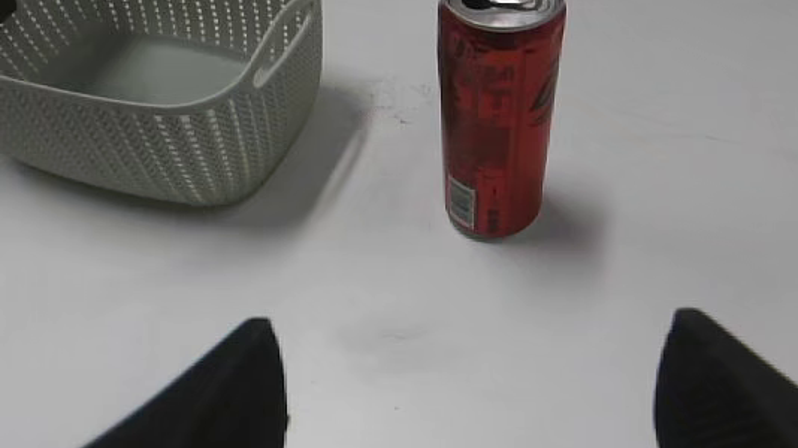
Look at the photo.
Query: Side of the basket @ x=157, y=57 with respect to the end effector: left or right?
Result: left
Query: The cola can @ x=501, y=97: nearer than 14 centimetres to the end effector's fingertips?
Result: no
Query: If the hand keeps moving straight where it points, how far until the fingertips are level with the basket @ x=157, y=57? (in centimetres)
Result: 40 centimetres
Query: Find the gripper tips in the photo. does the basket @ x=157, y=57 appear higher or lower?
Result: higher
